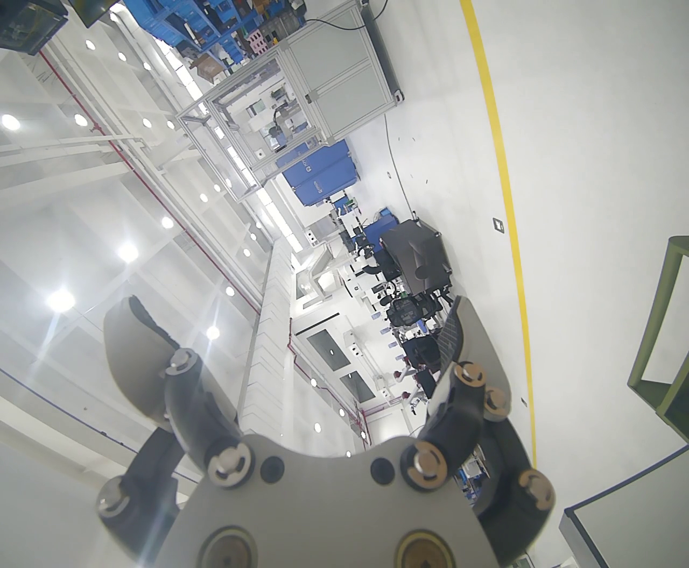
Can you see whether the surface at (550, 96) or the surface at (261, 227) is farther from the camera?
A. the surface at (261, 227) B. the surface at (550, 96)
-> A
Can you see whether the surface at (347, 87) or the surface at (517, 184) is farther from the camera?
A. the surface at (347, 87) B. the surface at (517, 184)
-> A
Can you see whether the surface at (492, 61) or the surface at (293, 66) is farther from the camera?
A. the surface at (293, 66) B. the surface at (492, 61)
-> A
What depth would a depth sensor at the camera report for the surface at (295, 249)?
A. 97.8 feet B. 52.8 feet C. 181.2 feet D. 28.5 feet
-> D
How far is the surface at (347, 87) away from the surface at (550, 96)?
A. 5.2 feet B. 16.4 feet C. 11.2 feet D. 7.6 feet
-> A
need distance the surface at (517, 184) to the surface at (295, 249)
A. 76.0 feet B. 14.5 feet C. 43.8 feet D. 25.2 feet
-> D
